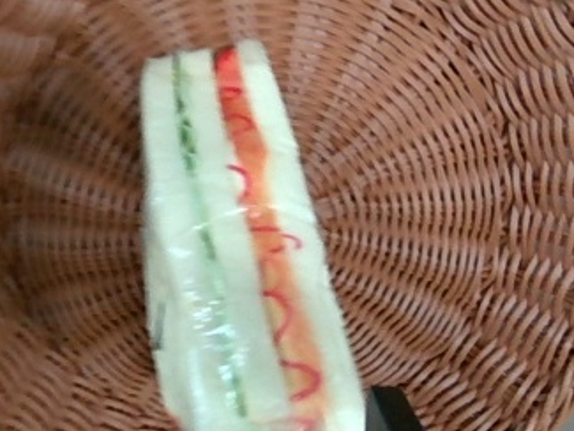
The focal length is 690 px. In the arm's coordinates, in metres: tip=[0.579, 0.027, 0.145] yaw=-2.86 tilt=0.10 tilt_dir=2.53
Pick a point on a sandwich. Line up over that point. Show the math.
Sandwich: at (242, 276)
Going straight down, the gripper lands at: (169, 310)
Offset right in the picture: about 0.023 m
Offset up in the picture: about 0.010 m
Picture right, in the arm's axes = (cos(yaw), sin(yaw)) = (cos(-2.86), sin(-2.86)) = (-0.961, -0.278)
Picture up, in the arm's axes = (-sin(yaw), cos(yaw)) = (0.278, -0.961)
Move = offset right * picture right + offset up * picture up = 0.023 * (-0.961, -0.278) + 0.010 * (0.278, -0.961) = (-0.019, -0.016) m
Target = tip + move = (0.579, 0.027) + (-0.019, -0.016) = (0.560, 0.011) m
Distance to move = sqrt((-0.019)^2 + (-0.016)^2) = 0.025 m
Already lined up (within 0.02 m)? 0.025 >= 0.02, so no
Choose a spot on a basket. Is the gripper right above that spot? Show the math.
Basket: at (498, 98)
Going straight down, the gripper lands at: (169, 310)
Offset right in the picture: about 0.140 m
Offset up in the picture: about 0.052 m
Picture right, in the arm's axes = (cos(yaw), sin(yaw)) = (cos(-2.86), sin(-2.86)) = (-0.961, -0.278)
Picture up, in the arm's axes = (-sin(yaw), cos(yaw)) = (0.278, -0.961)
Move = offset right * picture right + offset up * picture up = 0.140 * (-0.961, -0.278) + 0.052 * (0.278, -0.961) = (-0.120, -0.089) m
Target = tip + move = (0.579, 0.027) + (-0.120, -0.089) = (0.459, -0.062) m
Distance to move = sqrt((-0.120)^2 + (-0.089)^2) = 0.149 m
Lined up (within 0.02 m)? 0.149 >= 0.02, so no
